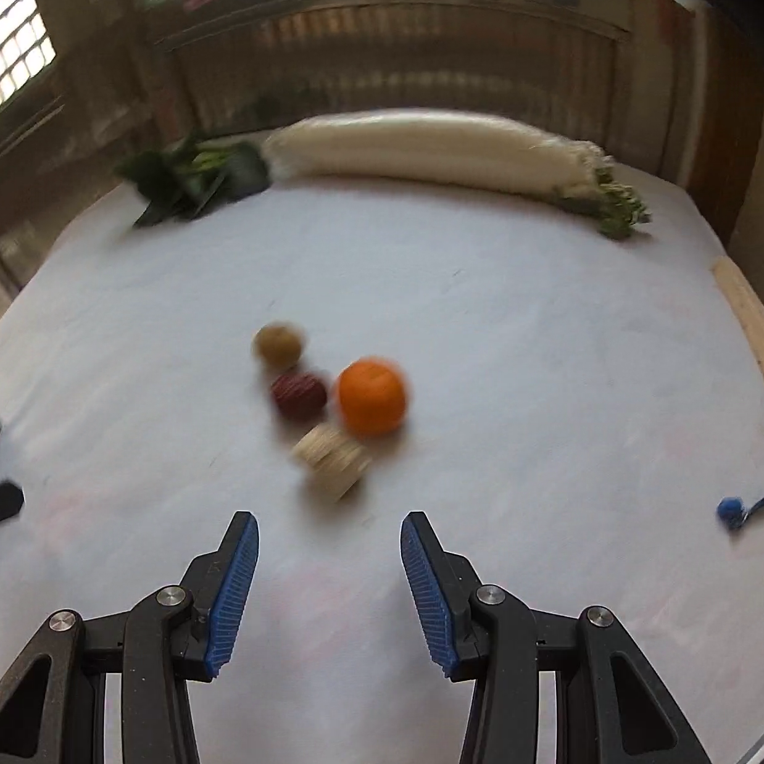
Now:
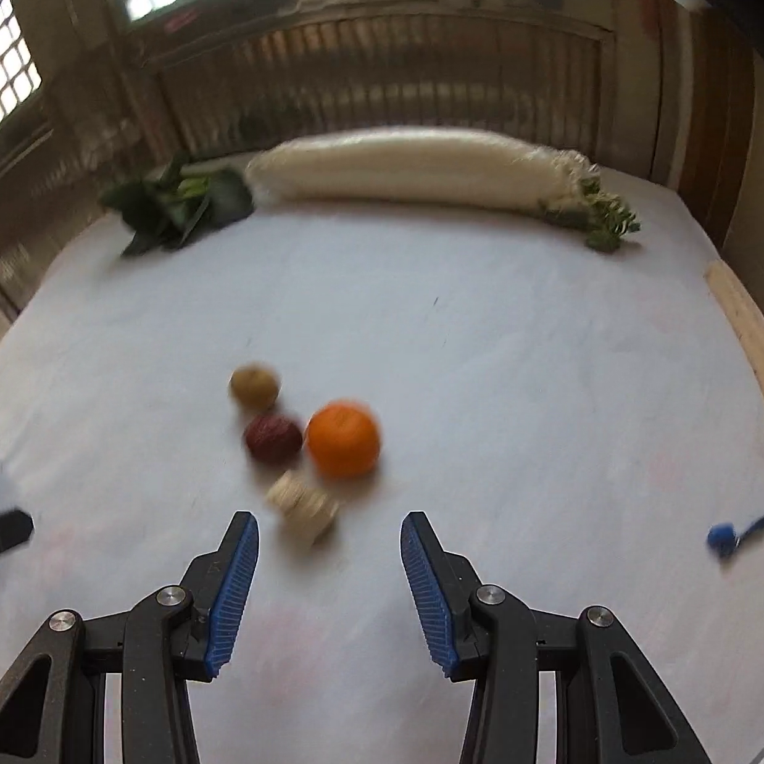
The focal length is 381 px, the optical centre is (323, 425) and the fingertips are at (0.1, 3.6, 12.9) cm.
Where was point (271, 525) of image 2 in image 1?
[297, 480]
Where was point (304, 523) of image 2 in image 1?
[333, 477]
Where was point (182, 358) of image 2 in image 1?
[201, 320]
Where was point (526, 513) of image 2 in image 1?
[547, 475]
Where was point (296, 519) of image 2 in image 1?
[324, 473]
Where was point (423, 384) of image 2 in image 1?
[447, 348]
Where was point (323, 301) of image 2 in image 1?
[346, 268]
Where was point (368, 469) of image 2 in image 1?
[395, 426]
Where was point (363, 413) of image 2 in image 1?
[392, 371]
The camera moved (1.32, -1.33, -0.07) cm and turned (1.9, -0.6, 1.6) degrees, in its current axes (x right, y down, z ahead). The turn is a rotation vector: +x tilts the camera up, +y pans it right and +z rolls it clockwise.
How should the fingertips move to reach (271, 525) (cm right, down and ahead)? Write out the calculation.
In image 1: (297, 480)
Lens distortion: small
Corrected for the turn = (297, 480) rotated by (-1.9, 0.6, -1.6) degrees = (303, 494)
Parallax in x = 303 − 271 = 32 px
Pixels from centre = 303 − 323 = -20 px
Depth = (focal length × move right − pixels from centre × move ahead) / parallax = (381 × 1.32 − (-20) × (-0.07)) / 32 = (502.92 − 1.4) / 32 = 501.52 / 32 = 15.7 cm
Right of the camera = (x − centre x) × depth / focal length = (271 − 323) × 15.7 / 381 = -2.1 cm
Down from the camera = (y − centre y) × depth / focal length = (525 − 425) × 15.7 / 381 = 4.1 cm
From the fingertips = (right, down, depth) − fingertips = (-2.1, 4.1, 15.7) − (0.1, 3.6, 12.9) = (-2.2, 0.5, 2.8) cm
Would the fingertips close on that exact spot? no
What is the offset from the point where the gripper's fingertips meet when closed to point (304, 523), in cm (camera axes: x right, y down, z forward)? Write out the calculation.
In image 1: (333, 477)
Lens distortion: small
Corrected for the turn = (333, 477) rotated by (-1.9, 0.6, -1.6) degrees = (339, 490)
Parallax in x = 339 − 304 = 35 px
Pixels from centre = 339 − 323 = 16 px
Depth = (focal length × move right − pixels from centre × move ahead) / parallax = (381 × 1.32 − 16 × (-0.07)) / 35 = (502.92 − (-1.12)) / 35 = 504.04 / 35 = 14.4 cm
Right of the camera = (x − centre x) × depth / focal length = (304 − 323) × 14.4 / 381 = -0.7 cm
Down from the camera = (y − centre y) × depth / focal length = (523 − 425) × 14.4 / 381 = 3.7 cm
From the fingertips = (right, down, depth) − fingertips = (-0.7, 3.7, 14.4) − (0.1, 3.6, 12.9) = (-0.8, 0.1, 1.5) cm
Would the fingertips close on that exact spot? maybe
